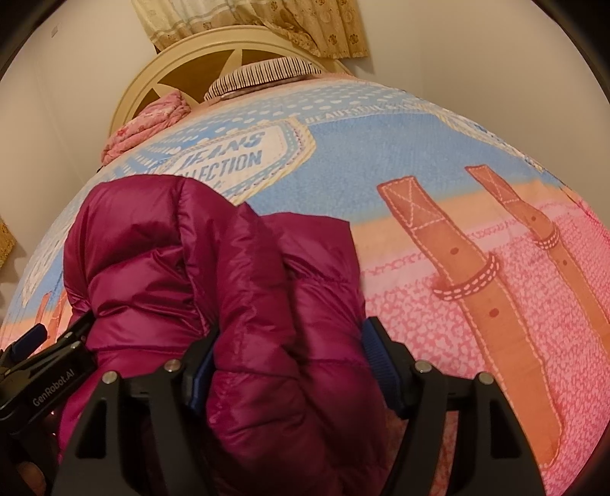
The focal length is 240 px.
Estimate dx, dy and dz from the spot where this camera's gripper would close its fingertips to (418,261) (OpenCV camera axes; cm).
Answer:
(8.0, -3.5, 1.7)

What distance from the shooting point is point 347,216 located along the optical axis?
0.191 metres

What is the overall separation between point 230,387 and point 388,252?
0.432ft

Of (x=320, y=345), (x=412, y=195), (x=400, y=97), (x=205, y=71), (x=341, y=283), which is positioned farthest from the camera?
(x=205, y=71)

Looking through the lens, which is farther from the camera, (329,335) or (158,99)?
(158,99)

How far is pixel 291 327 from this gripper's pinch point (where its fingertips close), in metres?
0.042

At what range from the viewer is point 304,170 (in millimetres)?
255

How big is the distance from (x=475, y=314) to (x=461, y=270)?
0.035m

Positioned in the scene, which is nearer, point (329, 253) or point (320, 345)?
point (320, 345)

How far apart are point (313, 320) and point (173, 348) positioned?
6.8cm

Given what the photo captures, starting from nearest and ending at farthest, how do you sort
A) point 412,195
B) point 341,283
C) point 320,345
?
point 320,345 < point 341,283 < point 412,195

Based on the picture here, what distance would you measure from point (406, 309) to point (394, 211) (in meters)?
0.091

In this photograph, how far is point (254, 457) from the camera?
5.5cm

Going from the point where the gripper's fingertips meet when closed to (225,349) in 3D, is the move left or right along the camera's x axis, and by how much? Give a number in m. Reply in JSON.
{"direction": "left", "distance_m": 0.027}

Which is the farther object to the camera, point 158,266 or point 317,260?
point 317,260

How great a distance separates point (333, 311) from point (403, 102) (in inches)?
22.31

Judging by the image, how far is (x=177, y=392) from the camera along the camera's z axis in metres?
0.061

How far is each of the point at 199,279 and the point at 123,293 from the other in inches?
1.77

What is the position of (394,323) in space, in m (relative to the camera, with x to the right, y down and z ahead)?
(0.054, 0.036, 0.123)

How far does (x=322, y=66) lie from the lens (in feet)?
3.688

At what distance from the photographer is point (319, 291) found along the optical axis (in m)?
0.115

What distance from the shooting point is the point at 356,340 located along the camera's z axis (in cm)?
10.4

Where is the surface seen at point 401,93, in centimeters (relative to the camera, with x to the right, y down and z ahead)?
(31.5, -51.0, 54.0)

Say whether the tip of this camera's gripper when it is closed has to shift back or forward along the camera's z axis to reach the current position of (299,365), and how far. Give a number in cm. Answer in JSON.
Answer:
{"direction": "back", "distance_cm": 4.0}

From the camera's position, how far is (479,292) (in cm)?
11.8

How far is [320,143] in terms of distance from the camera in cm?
30.0

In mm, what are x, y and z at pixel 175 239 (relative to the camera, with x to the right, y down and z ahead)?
(-63, -11, 109)
